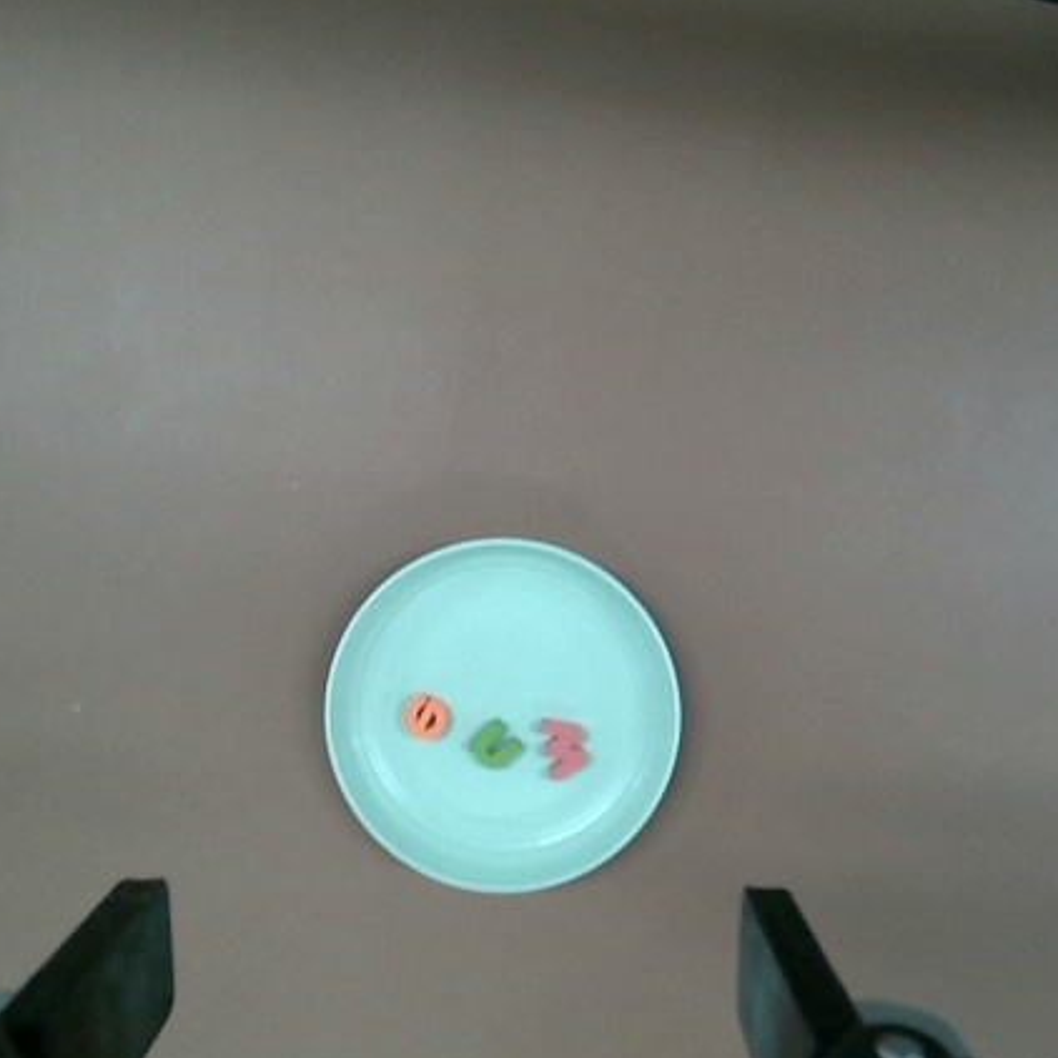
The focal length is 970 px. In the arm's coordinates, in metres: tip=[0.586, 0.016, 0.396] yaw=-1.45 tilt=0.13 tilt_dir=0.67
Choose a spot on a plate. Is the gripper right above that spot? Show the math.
Plate: pixel (517, 633)
Spot straight below the gripper: (548, 653)
Gap right in the image ≈ -0.017 m
Gap up in the image ≈ 0.012 m
Image right, in the arm's axes = (cos(yaw), sin(yaw)) = (cos(-1.45), sin(-1.45)) = (0.121, -0.993)
Image up, in the arm's axes = (-sin(yaw), cos(yaw)) = (0.993, 0.121)
Move = gap right × image right + gap up × image up = -0.017 × (0.121, -0.993) + 0.012 × (0.993, 0.121) = (0.010, 0.018) m
Goal = tip + move = (0.586, 0.016) + (0.010, 0.018) = (0.596, 0.034) m
Length of the move = √(0.010² + 0.018²) = 0.021 m
Lined up (within 0.02 m)? 0.021 ≥ 0.02, so no
